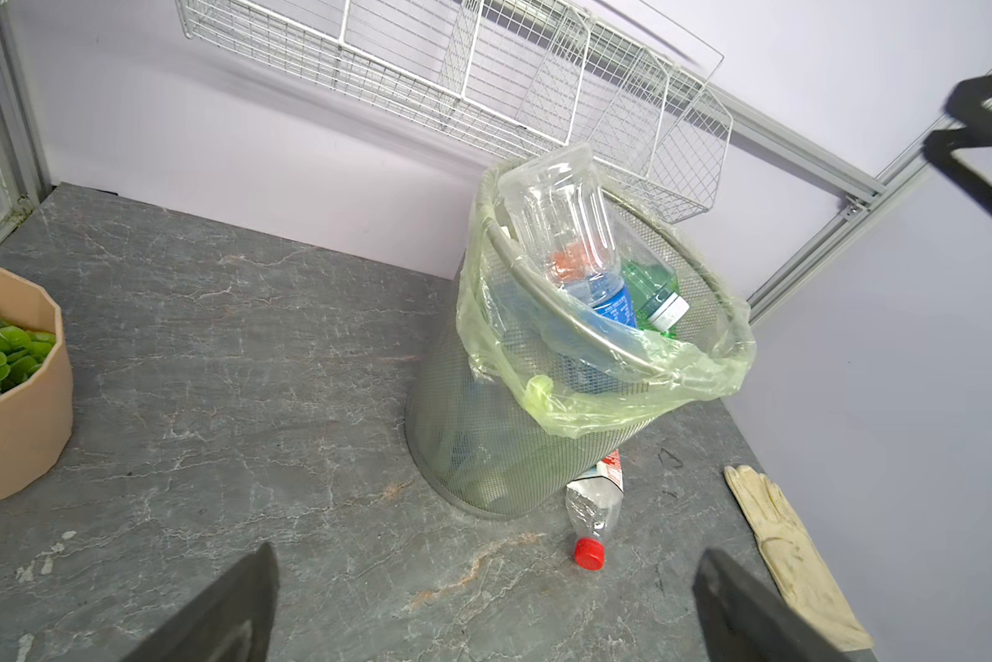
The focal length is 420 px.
[request] Determine the axial distance between the fingertips and the bin located at [544, 383]. Give it in centimetres. A rough figure will do. Spell it out.
[reply] Nineteen centimetres.
[request] Is the bin located at [544, 383] left or right of the robot hand?
[reply] Right.
